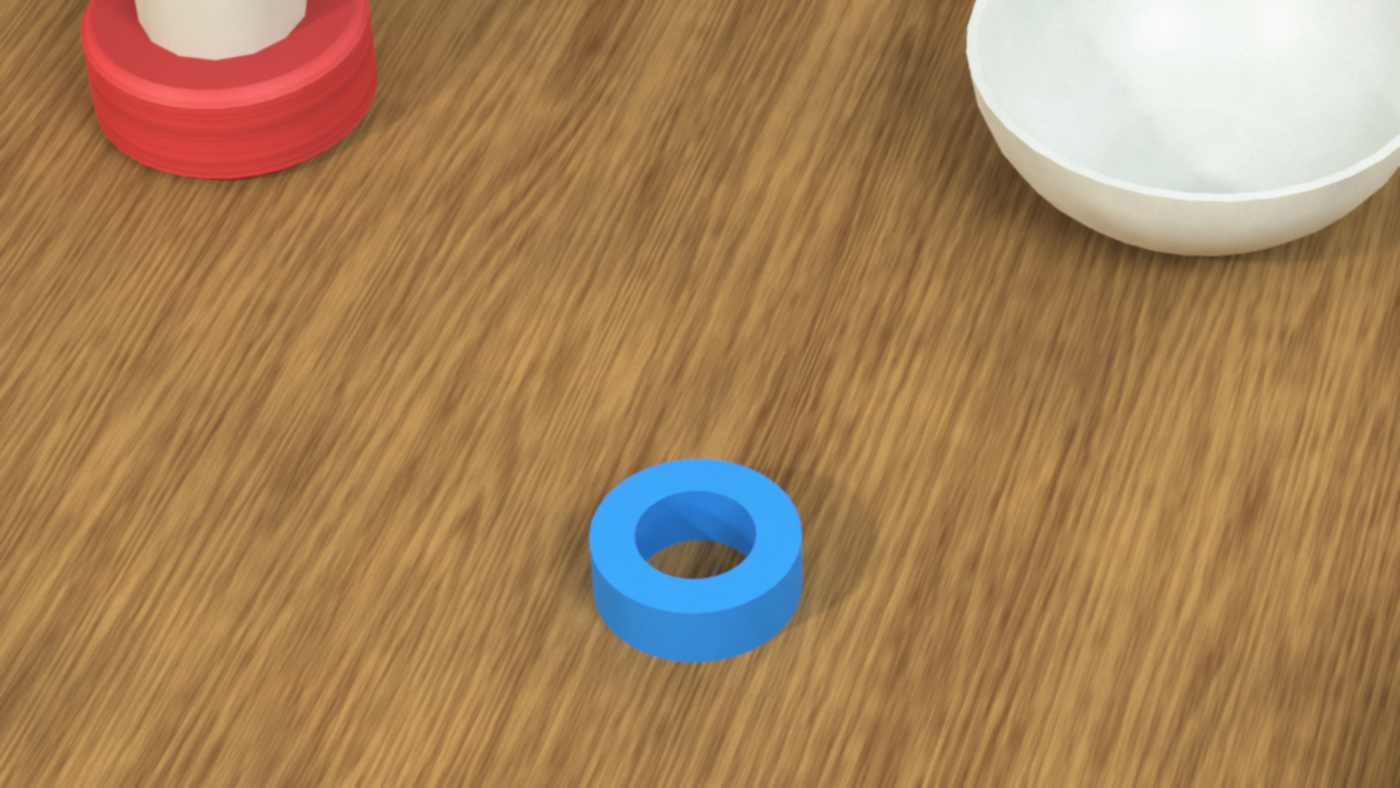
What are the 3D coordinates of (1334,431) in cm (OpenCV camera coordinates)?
(17.5, 1.0, 97.3)

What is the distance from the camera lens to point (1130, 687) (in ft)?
2.98

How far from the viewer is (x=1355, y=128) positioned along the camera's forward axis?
3.424 ft

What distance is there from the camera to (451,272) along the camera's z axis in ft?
3.38

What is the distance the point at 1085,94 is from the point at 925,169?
55mm

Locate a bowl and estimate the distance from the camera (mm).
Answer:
(1193, 112), 1066 mm

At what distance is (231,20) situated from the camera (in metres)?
1.04

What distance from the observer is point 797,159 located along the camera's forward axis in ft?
3.49

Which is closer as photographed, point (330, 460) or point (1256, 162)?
point (330, 460)

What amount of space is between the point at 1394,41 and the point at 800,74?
0.594 ft

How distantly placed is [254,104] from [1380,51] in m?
0.33

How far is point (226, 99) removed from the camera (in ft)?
3.41

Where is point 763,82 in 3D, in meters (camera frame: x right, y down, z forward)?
(0.020, -0.096, 1.089)

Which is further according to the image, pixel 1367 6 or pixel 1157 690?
pixel 1367 6

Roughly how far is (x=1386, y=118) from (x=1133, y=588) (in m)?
0.19

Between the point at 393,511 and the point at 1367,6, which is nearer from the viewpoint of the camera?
the point at 393,511

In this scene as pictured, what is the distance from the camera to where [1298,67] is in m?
1.06

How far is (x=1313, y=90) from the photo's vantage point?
106.0 centimetres
